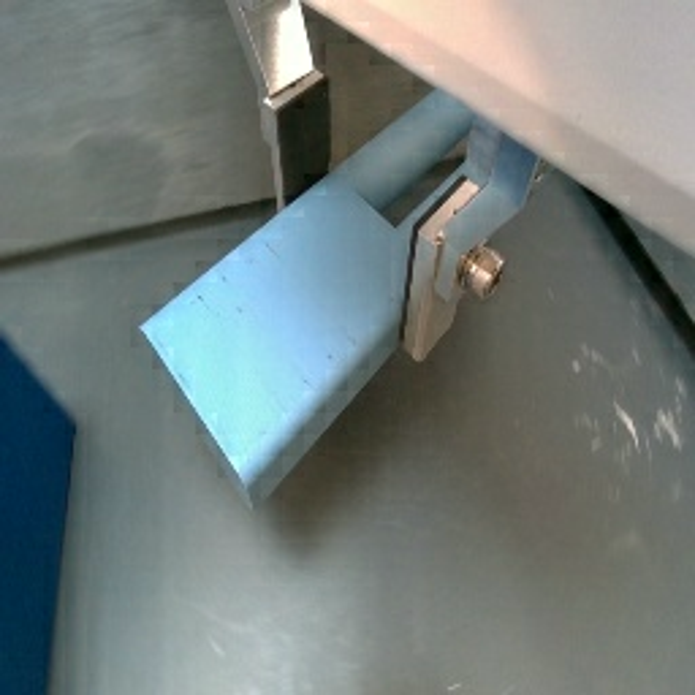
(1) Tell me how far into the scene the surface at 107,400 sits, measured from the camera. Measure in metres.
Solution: ~0.183 metres
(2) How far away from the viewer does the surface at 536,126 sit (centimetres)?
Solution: ~6.6 centimetres
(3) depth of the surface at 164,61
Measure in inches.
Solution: ~8.3 inches
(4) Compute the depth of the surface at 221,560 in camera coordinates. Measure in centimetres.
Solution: ~15.0 centimetres
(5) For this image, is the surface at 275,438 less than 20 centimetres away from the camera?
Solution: Yep
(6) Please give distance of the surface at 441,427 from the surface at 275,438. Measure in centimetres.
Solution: ~8.0 centimetres
